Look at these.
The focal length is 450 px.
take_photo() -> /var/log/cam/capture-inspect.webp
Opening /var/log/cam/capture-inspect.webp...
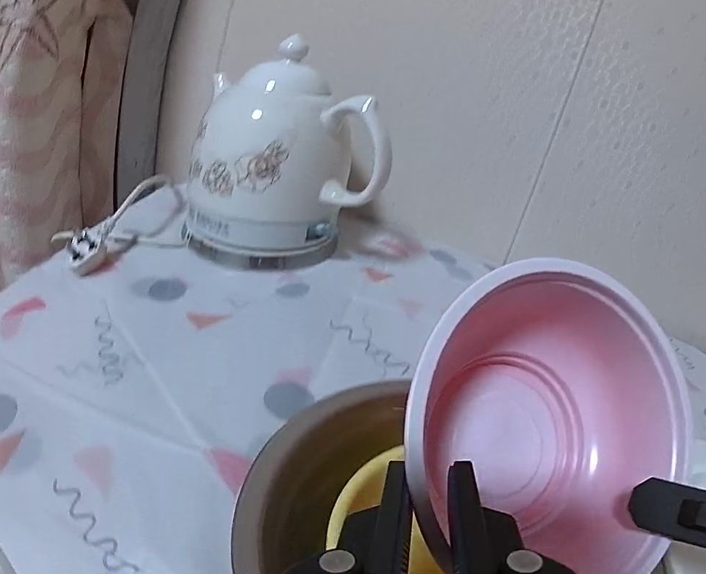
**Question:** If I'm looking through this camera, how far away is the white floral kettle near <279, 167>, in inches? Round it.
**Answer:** 14 inches.

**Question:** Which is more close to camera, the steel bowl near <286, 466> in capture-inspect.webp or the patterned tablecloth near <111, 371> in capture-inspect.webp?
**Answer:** The steel bowl.

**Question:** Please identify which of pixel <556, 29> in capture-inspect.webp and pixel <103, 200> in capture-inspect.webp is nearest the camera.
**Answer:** Pixel <556, 29> in capture-inspect.webp.

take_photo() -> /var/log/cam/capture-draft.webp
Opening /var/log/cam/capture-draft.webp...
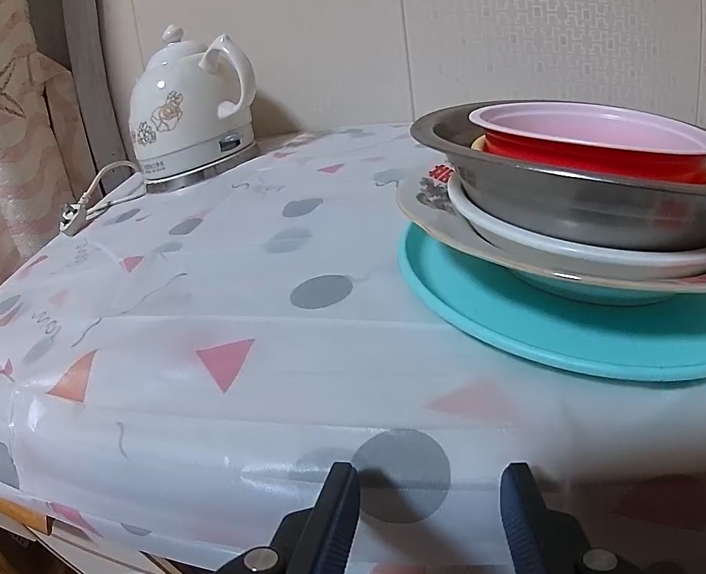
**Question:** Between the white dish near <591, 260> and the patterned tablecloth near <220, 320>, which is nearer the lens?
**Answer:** The white dish.

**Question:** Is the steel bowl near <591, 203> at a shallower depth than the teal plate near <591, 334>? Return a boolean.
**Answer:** True

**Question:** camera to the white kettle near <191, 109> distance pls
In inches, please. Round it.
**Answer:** 17 inches.

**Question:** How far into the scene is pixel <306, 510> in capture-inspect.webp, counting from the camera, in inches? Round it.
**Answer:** 6 inches.

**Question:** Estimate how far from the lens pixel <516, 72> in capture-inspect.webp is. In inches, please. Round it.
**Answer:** 16 inches.

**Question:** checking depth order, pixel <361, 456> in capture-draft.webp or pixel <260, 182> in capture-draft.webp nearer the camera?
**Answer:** Pixel <361, 456> in capture-draft.webp.

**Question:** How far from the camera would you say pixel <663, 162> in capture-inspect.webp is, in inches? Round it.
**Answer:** 16 inches.

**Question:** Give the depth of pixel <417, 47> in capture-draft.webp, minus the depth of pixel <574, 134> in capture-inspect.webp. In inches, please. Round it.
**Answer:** 3 inches.

